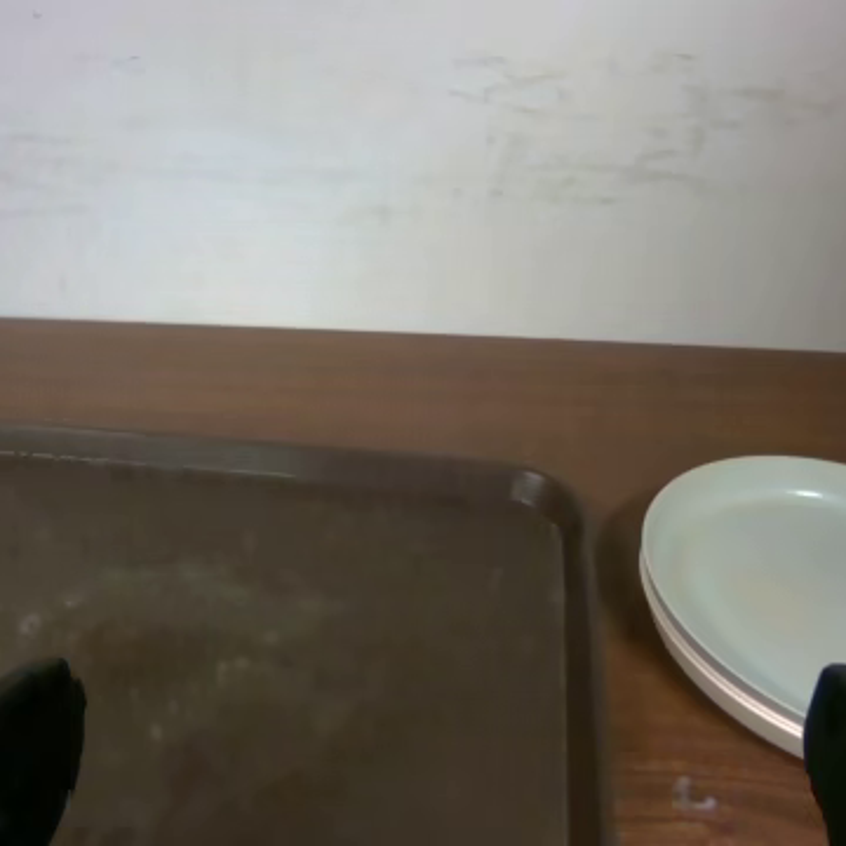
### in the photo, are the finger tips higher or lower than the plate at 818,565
In the photo, the finger tips appear lower than the plate at 818,565.

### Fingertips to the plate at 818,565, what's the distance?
About 32.7 centimeters from the plate at 818,565.

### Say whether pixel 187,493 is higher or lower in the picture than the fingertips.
In the picture, pixel 187,493 appears higher than the fingertips.

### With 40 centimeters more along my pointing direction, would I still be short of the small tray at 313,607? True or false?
false

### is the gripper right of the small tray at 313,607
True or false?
true

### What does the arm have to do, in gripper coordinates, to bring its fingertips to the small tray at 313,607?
It's 5.8 centimeters left, 14.9 centimeters down and 20.6 centimeters forward.

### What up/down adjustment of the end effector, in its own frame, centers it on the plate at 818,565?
The TCP, moving up or down in the gripper's frame to center on the plate at 818,565, needs to go 14.3 centimeters down.

